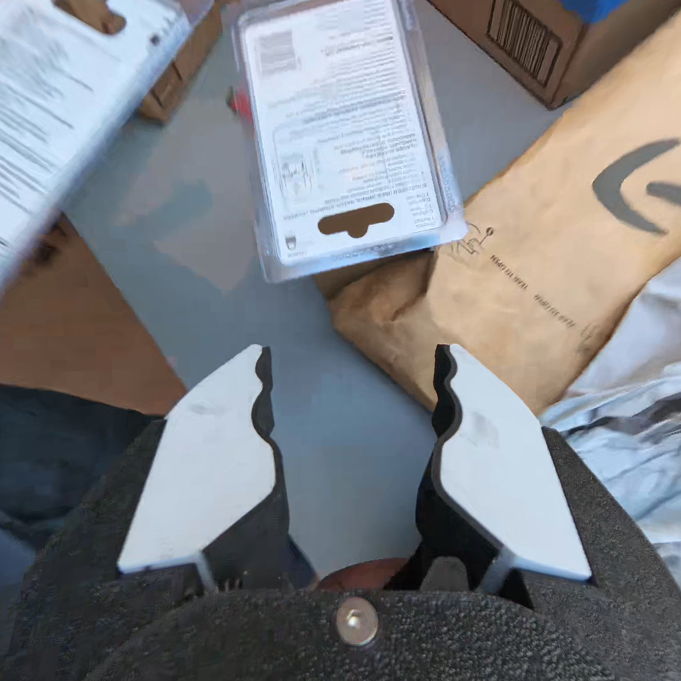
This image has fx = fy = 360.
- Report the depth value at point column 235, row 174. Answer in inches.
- approximately 14.6in
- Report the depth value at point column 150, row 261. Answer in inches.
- approximately 14.3in
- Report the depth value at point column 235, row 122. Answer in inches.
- approximately 15.2in
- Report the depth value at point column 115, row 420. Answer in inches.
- approximately 13.1in
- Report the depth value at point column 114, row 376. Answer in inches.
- approximately 47.8in
